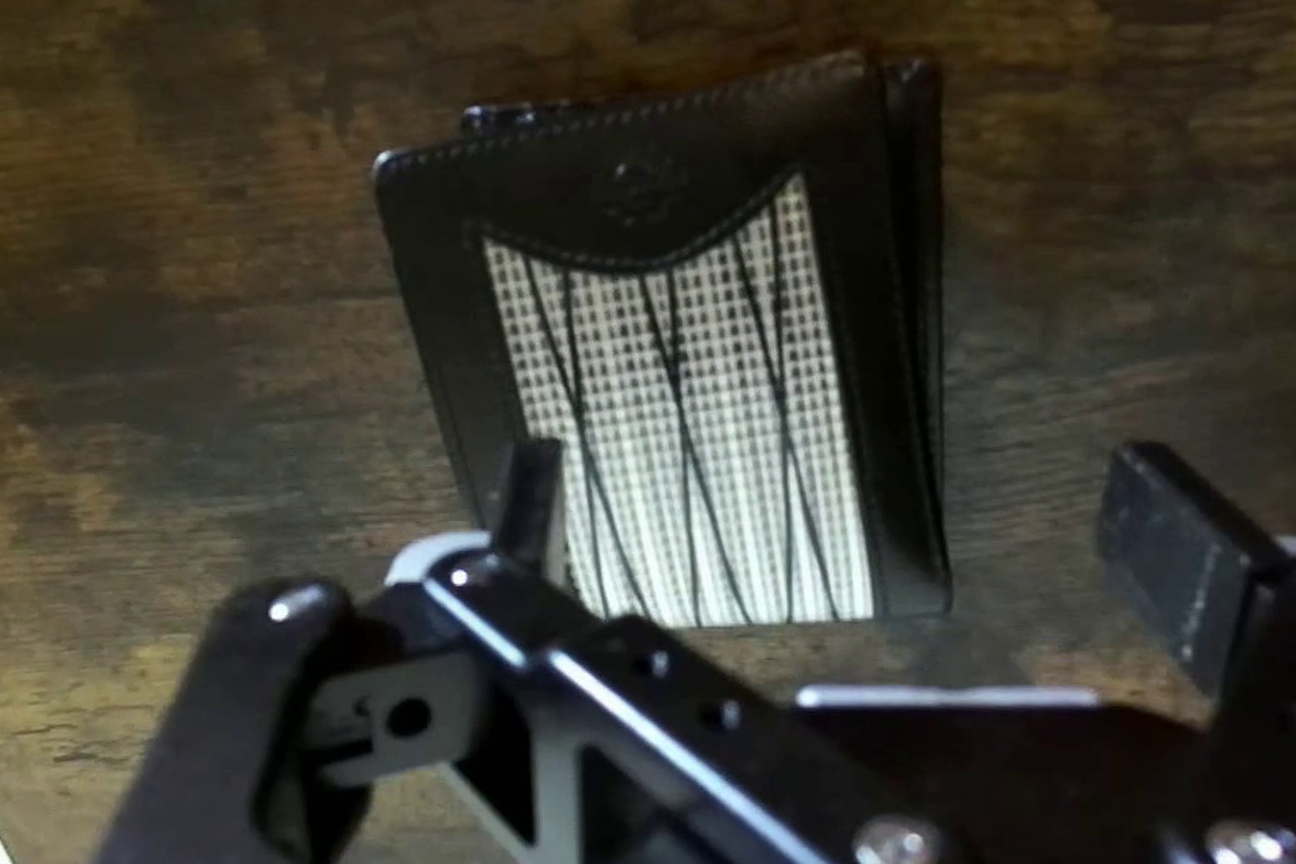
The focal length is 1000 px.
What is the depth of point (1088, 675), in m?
0.228
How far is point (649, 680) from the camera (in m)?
0.089
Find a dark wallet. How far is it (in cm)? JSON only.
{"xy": [665, 252], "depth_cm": 17.2}
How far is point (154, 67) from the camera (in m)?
0.204
